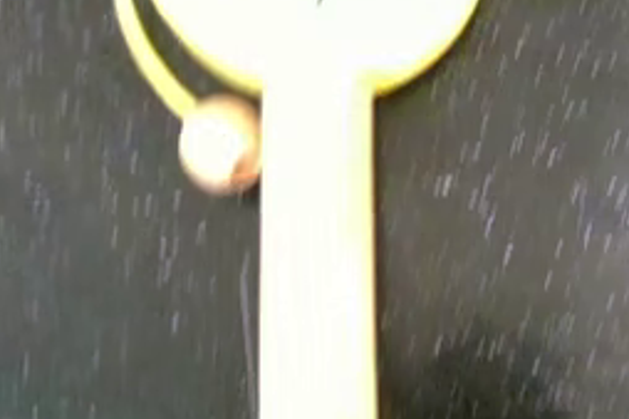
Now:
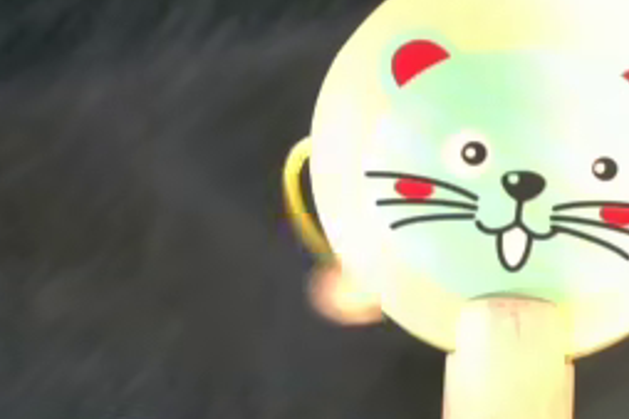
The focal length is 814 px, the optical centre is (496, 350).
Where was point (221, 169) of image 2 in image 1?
out of view
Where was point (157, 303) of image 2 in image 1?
out of view
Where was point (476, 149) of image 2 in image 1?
out of view
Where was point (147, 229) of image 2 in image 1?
out of view
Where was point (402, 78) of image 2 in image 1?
moved
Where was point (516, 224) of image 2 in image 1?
out of view
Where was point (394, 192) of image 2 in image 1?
out of view
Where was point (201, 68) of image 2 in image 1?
out of view
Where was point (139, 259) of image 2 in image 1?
out of view
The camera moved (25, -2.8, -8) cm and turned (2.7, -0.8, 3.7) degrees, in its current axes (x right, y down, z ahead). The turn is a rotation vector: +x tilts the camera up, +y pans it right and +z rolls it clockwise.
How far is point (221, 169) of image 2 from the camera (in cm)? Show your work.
In image 1: out of view, so can't triangulate
Estimated depth ~ 21.7 cm
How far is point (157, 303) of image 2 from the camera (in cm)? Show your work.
In image 1: out of view, so can't triangulate
Estimated depth ~ 21.2 cm
